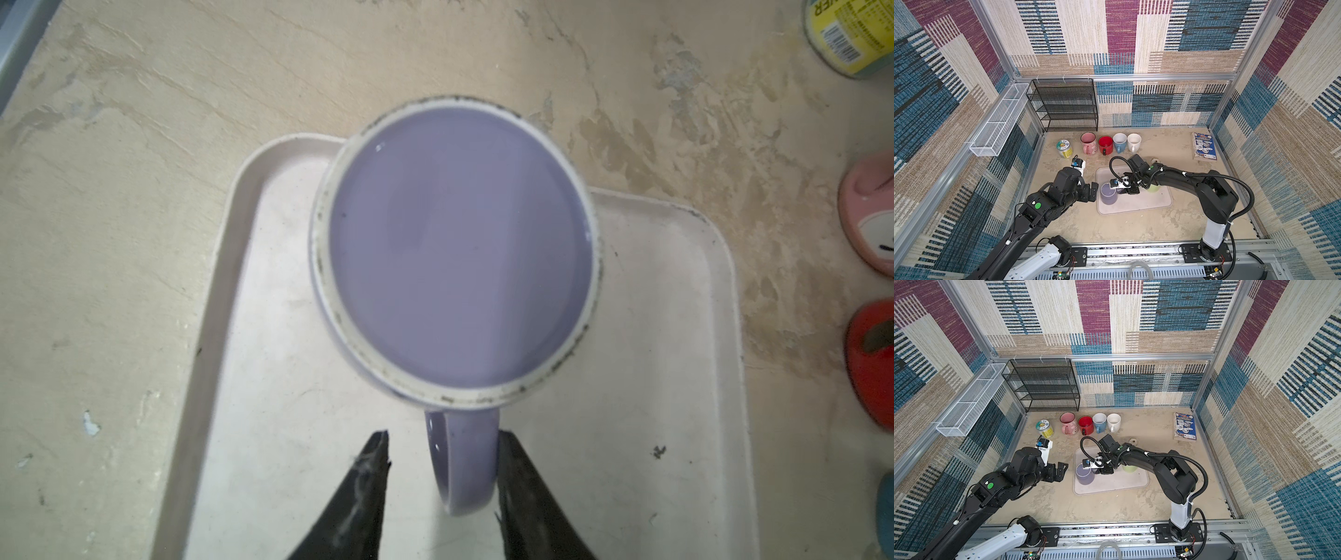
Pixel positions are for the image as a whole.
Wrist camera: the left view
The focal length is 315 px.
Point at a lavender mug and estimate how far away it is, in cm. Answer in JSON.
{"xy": [454, 243], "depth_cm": 7.8}
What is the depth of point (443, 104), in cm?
8.2
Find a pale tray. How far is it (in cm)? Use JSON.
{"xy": [678, 339], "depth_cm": 18.0}
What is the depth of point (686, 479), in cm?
16.7
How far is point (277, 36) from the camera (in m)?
0.173
